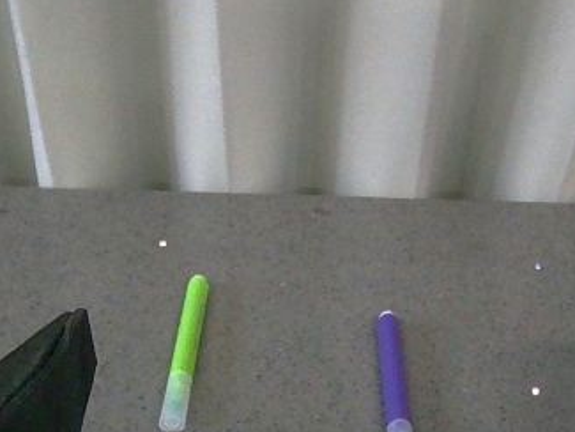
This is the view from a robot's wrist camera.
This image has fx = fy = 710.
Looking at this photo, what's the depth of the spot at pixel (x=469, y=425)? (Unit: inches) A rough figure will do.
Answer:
The spot at pixel (x=469, y=425) sits about 18 inches away.
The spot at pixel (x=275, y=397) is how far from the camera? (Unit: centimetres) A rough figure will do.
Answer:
It's roughly 46 centimetres from the lens.
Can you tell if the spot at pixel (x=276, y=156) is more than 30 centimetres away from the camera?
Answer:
yes
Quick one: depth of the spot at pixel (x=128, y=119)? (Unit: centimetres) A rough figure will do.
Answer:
It's 66 centimetres away.
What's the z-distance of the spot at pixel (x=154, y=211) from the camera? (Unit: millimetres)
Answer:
About 646 millimetres.
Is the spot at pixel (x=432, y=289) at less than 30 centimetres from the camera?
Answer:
no
